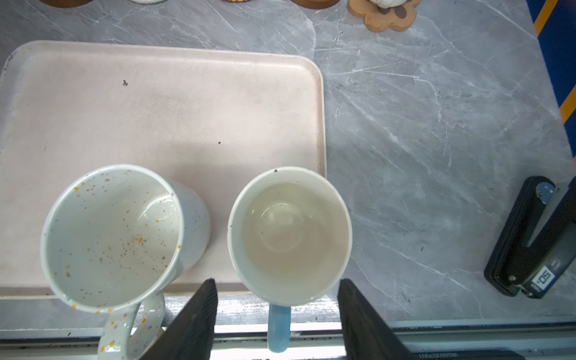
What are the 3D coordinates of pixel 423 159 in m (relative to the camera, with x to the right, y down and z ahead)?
(0.188, -0.018, 0.268)

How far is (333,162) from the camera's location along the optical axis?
258 mm

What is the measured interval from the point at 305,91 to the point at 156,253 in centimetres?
25.0

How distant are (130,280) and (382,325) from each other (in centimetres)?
19.0

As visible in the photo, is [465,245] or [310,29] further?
[310,29]

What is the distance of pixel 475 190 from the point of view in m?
0.264

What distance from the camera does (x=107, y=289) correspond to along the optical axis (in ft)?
0.471

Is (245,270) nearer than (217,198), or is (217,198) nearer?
(245,270)

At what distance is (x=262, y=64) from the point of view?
0.897 feet

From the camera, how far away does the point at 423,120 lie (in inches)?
11.02

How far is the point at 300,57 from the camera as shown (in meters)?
0.268

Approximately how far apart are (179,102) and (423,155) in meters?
0.324

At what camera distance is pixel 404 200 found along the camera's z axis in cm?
25.5

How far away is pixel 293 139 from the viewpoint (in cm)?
25.6

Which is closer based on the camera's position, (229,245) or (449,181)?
(229,245)

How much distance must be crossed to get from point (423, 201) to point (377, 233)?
0.074m

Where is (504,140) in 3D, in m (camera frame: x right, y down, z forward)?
(0.313, -0.045, 0.283)

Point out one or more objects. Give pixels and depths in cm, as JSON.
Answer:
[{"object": "speckled cup", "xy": [112, 237], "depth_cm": 18.4}, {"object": "light blue cup", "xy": [289, 233], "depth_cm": 22.9}]
